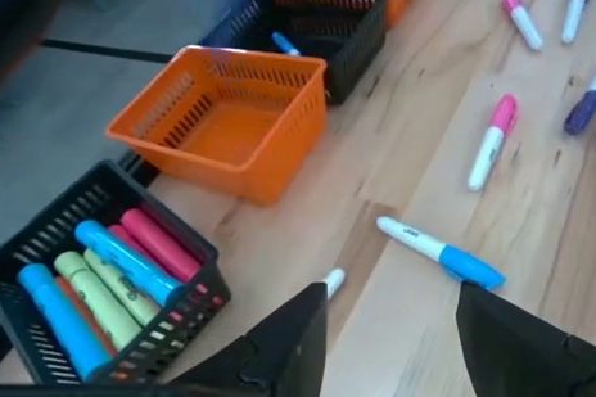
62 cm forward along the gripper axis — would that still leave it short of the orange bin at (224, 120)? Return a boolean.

false

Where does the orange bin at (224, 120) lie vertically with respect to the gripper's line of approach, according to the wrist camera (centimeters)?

up: 2.1

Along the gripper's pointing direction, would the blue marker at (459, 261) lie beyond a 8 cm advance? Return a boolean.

true

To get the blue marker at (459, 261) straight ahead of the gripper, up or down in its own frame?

down

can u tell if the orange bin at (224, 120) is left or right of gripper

left

